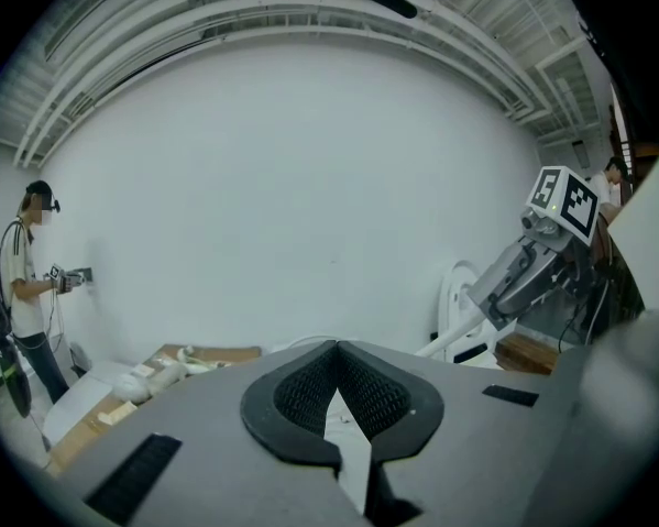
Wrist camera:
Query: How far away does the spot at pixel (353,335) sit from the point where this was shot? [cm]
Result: 82.3 cm.
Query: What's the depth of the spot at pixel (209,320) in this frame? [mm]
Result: 726 mm.
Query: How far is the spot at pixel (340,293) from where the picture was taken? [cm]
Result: 79.9 cm.
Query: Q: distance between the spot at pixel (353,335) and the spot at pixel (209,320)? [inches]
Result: 29.5 in.
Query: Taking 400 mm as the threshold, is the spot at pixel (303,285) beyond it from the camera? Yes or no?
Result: Yes.
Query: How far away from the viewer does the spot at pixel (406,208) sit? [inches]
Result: 32.1 in.
